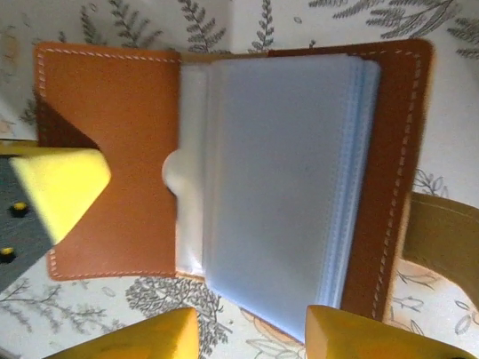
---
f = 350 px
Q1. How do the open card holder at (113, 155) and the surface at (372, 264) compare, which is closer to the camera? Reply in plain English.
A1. The surface at (372, 264) is nearer the lens.

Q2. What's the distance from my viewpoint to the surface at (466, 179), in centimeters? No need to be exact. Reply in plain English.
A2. About 12 centimetres.

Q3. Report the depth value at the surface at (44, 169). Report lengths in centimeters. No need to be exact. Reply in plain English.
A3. Depth: 12 centimetres.

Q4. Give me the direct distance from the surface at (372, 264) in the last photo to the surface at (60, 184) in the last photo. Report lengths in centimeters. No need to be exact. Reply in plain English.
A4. Roughly 11 centimetres.

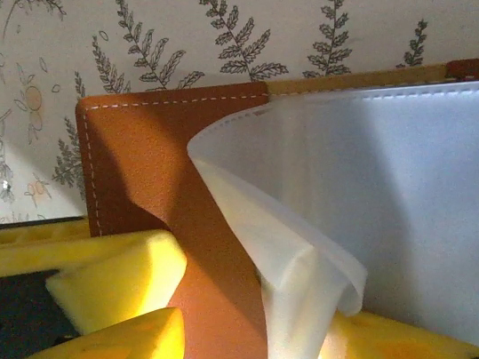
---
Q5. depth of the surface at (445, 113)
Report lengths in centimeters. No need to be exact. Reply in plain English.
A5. Around 7 centimetres.

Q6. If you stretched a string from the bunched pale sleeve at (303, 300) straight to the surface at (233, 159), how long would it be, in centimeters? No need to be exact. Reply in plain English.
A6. Straight line: 4 centimetres.

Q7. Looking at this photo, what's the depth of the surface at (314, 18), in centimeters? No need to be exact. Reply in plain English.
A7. Close to 9 centimetres.

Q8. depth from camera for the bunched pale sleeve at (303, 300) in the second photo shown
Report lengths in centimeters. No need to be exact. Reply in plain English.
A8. It's about 9 centimetres away.

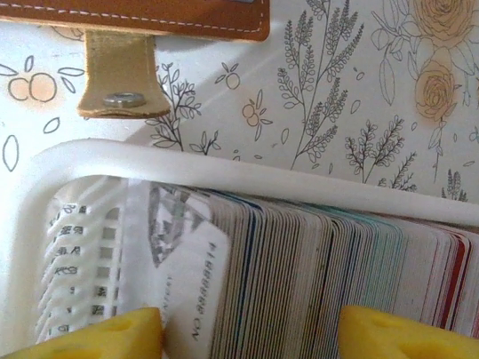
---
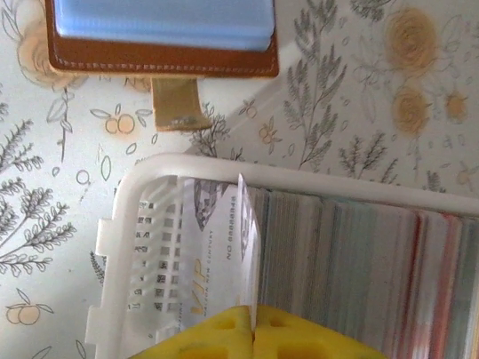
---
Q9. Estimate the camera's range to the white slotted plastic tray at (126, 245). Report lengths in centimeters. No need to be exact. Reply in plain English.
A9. Maybe 13 centimetres.

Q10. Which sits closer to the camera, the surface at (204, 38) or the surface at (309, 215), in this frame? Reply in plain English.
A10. Closer: the surface at (309, 215)

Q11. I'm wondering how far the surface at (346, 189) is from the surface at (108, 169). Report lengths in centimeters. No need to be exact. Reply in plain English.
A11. The distance is about 11 centimetres.

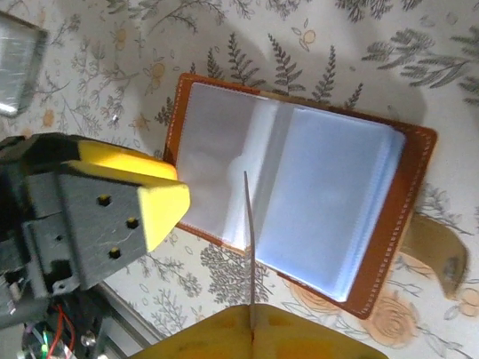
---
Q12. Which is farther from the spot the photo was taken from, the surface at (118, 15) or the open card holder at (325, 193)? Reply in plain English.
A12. It's the surface at (118, 15).

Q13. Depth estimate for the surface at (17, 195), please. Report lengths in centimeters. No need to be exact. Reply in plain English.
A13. Depth: 16 centimetres.

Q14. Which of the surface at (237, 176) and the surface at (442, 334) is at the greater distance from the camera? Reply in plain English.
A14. That would be the surface at (237, 176).

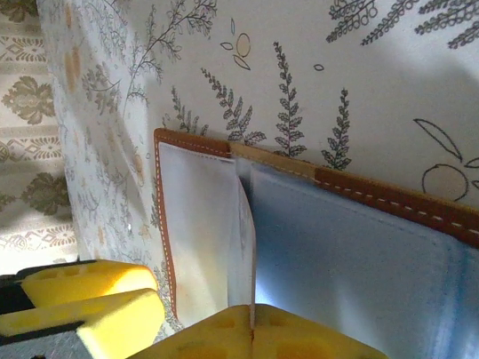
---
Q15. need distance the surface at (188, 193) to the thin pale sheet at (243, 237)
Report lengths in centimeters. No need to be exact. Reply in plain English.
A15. Looks like 4 centimetres.

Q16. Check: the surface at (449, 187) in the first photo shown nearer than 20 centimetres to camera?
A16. yes

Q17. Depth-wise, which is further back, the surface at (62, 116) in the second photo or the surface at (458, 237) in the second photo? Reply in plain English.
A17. My answer is the surface at (62, 116) in the second photo.

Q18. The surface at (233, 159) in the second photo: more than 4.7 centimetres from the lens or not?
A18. yes

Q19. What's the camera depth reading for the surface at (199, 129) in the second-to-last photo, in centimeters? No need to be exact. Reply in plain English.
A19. 23 centimetres.

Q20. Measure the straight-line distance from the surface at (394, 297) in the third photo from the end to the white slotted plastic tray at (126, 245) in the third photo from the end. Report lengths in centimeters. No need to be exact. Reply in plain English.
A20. Around 12 centimetres.

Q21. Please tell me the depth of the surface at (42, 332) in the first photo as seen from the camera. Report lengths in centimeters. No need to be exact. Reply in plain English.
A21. The surface at (42, 332) in the first photo sits about 22 centimetres away.

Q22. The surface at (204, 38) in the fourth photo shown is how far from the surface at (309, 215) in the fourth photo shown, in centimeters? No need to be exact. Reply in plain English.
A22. About 10 centimetres, straight-line.

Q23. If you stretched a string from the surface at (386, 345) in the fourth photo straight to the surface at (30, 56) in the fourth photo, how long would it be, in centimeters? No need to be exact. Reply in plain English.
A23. They're about 21 centimetres apart.

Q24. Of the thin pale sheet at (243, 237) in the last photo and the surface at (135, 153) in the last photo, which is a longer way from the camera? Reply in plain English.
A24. It's the surface at (135, 153) in the last photo.

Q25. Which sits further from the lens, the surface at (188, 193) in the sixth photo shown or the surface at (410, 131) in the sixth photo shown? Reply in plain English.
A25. My answer is the surface at (188, 193) in the sixth photo shown.

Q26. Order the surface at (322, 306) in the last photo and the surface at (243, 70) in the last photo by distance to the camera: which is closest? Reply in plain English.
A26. The surface at (322, 306) in the last photo is closer to the camera.

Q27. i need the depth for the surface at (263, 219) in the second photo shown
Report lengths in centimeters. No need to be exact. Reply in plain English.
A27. Maybe 9 centimetres.

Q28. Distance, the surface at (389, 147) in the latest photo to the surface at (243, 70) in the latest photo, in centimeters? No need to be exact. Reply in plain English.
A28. It comes to 6 centimetres.

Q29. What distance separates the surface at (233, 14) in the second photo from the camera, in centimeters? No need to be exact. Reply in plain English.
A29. 10 centimetres from the camera.

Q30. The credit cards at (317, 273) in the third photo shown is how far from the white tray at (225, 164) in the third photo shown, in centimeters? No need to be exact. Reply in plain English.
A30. They're about 4 centimetres apart.

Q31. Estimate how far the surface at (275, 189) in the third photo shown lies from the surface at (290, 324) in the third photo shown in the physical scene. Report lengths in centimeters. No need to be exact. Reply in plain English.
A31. Looks like 4 centimetres.

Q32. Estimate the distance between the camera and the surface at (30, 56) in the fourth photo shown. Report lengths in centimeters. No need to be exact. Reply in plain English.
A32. The depth is 16 centimetres.

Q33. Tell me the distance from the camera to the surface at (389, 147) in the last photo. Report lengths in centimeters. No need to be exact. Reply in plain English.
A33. It's about 7 centimetres away.

